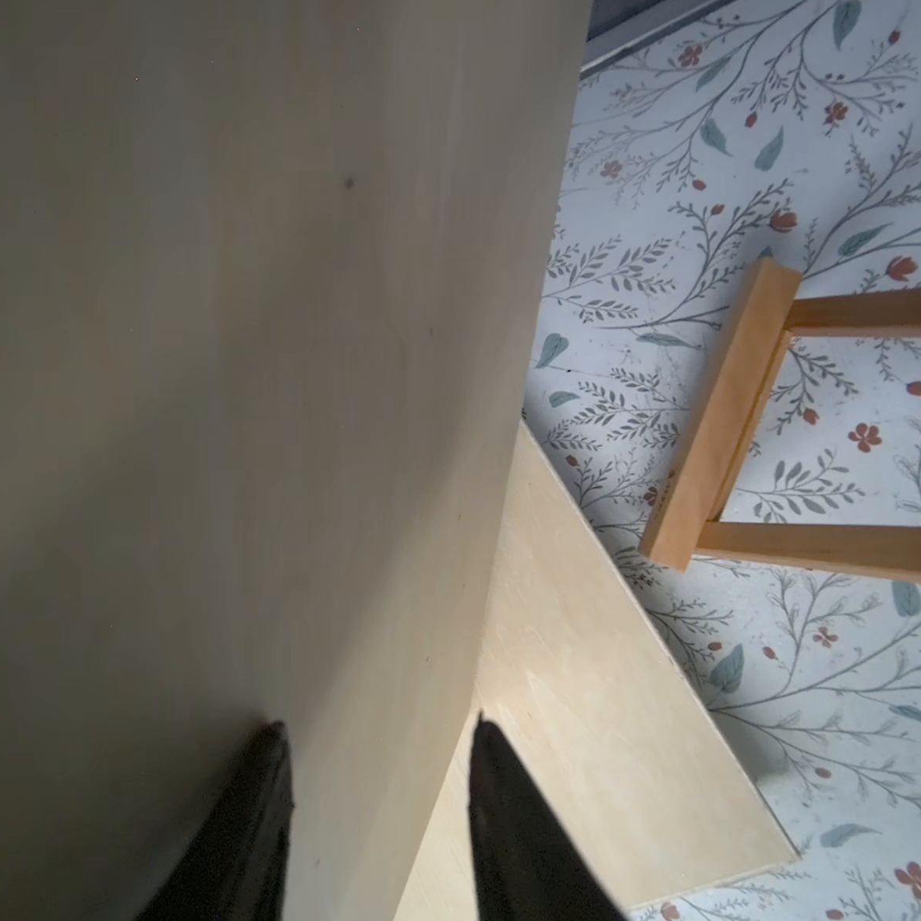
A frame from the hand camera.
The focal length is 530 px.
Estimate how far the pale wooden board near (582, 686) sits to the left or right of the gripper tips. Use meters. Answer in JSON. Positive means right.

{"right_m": 0.131}

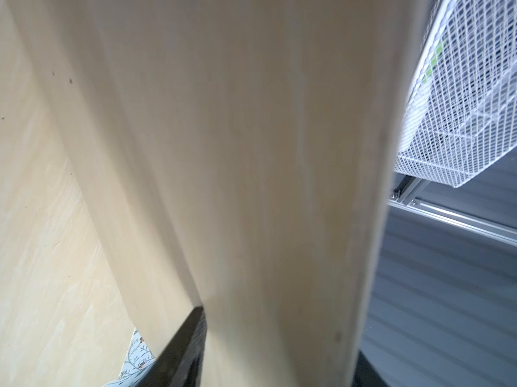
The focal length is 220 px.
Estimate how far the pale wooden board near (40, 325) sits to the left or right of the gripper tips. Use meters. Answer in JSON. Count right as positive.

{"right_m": -0.267}

